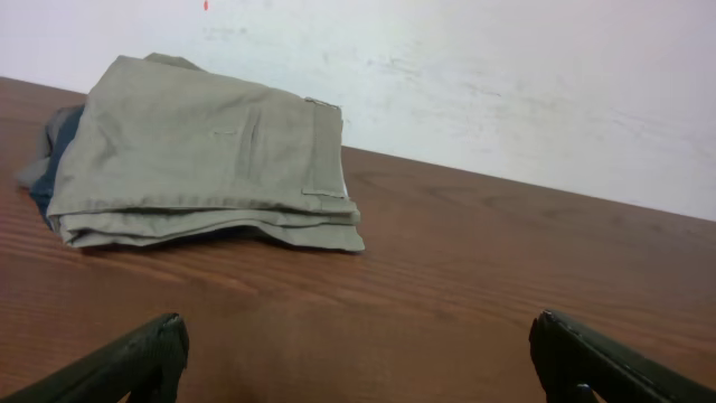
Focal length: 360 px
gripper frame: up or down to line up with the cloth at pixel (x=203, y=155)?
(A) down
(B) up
(A) down

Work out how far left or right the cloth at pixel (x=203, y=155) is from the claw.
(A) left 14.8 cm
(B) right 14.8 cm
(A) left 14.8 cm

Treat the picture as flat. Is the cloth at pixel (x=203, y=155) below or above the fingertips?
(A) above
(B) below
(A) above

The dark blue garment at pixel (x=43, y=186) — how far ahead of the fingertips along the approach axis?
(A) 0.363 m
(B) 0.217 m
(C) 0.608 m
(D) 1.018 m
(B) 0.217 m

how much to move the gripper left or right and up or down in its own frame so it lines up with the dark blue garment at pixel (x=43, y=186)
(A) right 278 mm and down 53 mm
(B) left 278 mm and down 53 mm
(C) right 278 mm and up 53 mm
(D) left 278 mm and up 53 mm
(B) left 278 mm and down 53 mm

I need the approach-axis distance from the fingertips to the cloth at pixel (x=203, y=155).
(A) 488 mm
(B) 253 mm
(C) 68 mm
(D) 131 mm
(B) 253 mm

